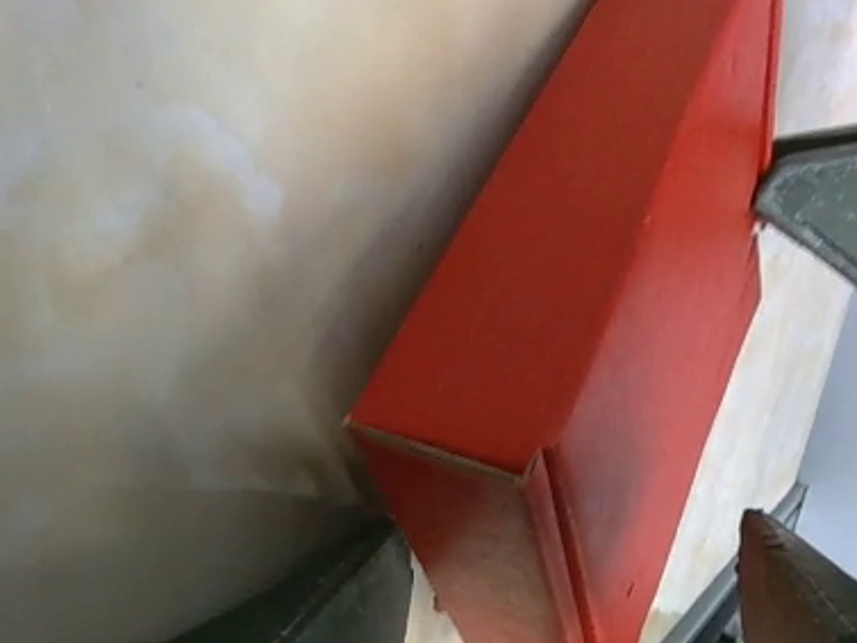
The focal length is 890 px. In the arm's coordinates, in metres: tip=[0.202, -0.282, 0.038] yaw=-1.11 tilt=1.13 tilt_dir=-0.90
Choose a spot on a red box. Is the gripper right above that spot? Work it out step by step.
Red box: at (533, 419)
Spot straight below the gripper: (567, 536)
Gap right in the image ≈ -0.019 m
Gap up in the image ≈ 0.042 m
Image right, in the arm's axes = (cos(yaw), sin(yaw)) = (cos(-1.11), sin(-1.11)) = (0.445, -0.896)
Image up, in the arm's axes = (-sin(yaw), cos(yaw)) = (0.896, 0.445)
Move = gap right × image right + gap up × image up = -0.019 × (0.445, -0.896) + 0.042 × (0.896, 0.445) = (0.029, 0.036) m
New position = tip + move = (0.202, -0.282) + (0.029, 0.036) = (0.231, -0.246) m
Distance to move = √(0.029² + 0.036²) = 0.046 m
Lined up (within 0.02 m)? 0.046 ≥ 0.02, so no
